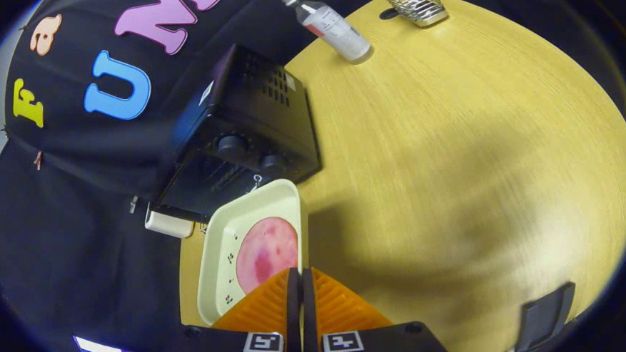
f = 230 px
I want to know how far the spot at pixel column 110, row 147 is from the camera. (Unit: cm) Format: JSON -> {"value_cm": 75.3}
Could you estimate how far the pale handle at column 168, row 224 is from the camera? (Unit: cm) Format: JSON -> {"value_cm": 60.4}
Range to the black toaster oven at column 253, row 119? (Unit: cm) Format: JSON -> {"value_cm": 26.3}
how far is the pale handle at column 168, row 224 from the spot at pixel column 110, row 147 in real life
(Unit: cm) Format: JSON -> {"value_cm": 58.6}
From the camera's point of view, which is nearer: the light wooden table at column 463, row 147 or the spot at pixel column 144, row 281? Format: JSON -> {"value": "light wooden table at column 463, row 147"}
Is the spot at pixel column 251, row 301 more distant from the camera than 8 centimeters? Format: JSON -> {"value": true}
